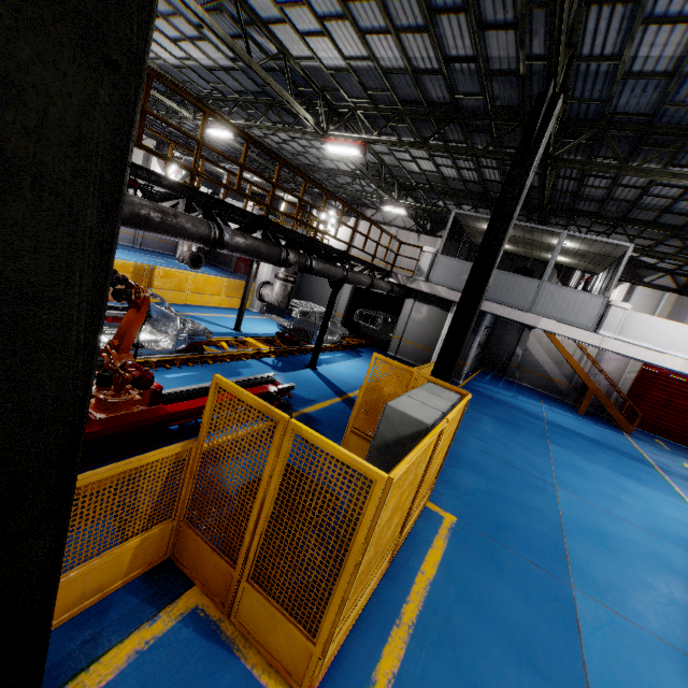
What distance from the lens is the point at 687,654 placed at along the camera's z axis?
4.88m

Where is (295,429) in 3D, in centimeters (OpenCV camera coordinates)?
(-42, 74, 298)

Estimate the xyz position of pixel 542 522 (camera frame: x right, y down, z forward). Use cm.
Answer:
(407, 368, 707)

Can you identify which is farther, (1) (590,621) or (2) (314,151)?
(2) (314,151)

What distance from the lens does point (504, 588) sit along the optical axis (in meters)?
5.00

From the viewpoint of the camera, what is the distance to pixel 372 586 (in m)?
4.22

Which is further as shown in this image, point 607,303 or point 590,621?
point 607,303

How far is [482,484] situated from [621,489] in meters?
5.79

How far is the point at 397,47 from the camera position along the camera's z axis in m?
8.57

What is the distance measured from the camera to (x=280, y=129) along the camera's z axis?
13.7 m

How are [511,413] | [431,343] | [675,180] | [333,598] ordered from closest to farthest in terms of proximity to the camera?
[333,598] < [675,180] < [511,413] < [431,343]

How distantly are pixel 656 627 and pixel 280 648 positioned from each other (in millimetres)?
5868

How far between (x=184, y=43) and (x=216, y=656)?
16198 millimetres

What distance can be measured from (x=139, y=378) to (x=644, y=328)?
14029 millimetres

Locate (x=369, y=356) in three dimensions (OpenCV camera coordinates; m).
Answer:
(1.26, 0.62, 17.14)

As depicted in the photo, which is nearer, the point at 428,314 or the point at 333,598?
the point at 333,598

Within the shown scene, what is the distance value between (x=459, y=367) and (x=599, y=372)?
1076 centimetres

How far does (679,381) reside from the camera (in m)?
19.7

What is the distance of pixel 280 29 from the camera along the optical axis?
9.32m

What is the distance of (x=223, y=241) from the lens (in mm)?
6492

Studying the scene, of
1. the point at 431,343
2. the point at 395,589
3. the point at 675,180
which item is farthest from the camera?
the point at 431,343

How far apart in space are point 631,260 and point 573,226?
5851 millimetres

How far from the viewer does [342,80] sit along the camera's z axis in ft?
35.5
